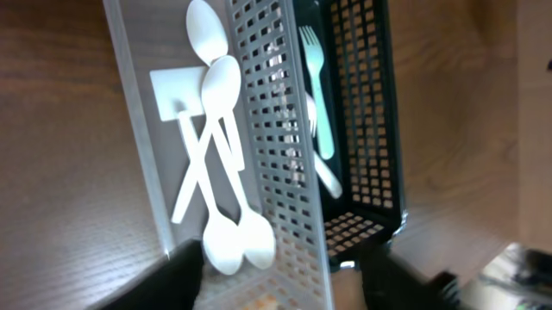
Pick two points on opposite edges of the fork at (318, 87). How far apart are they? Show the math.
Real size: about 15.9 cm
Edge pixels: (308, 26), (330, 158)
Size in the image = sqrt((330 - 308)^2 + (158 - 26)^2) = 134 px
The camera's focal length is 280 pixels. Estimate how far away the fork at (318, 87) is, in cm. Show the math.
Depth = focal length * real size / size in the image = 280 * 15.9 / 134 = 33.2 cm
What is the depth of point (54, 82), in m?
0.213
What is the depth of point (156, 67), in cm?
24.9
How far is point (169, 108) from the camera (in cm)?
25.7
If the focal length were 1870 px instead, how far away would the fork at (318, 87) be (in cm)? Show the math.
Depth = focal length * real size / size in the image = 1870 * 15.9 / 134 = 221.9 cm
